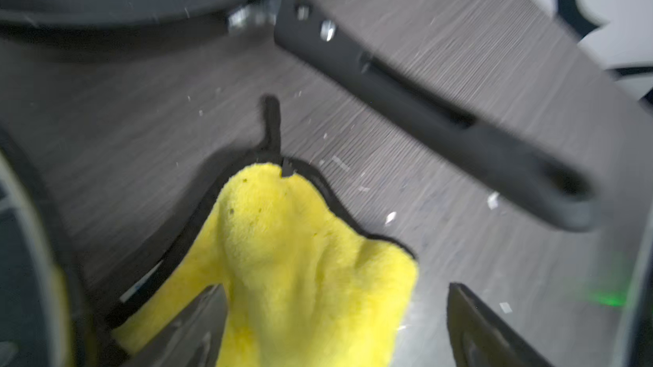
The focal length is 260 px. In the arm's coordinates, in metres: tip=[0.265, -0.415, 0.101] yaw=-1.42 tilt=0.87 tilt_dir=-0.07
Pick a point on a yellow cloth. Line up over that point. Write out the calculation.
Yellow cloth: pixel (317, 283)
Going straight down, the gripper lands at: (305, 287)
Error right in the image: about 0.007 m
Error up in the image: about 0.001 m
Image right, in the arm's axes = (cos(yaw), sin(yaw)) = (cos(-1.42), sin(-1.42)) = (0.150, -0.989)
Image up, in the arm's axes = (-sin(yaw), cos(yaw)) = (0.989, 0.150)
Move = error right * image right + error up * image up = 0.007 * (0.150, -0.989) + 0.001 * (0.989, 0.150) = (0.002, -0.007) m
New position = tip + move = (0.265, -0.415) + (0.002, -0.007) = (0.267, -0.422) m
Length of the move = sqrt(0.002^2 + (-0.007)^2) = 0.007 m
Lined up already (within 0.02 m)? 0.007 < 0.02, so yes
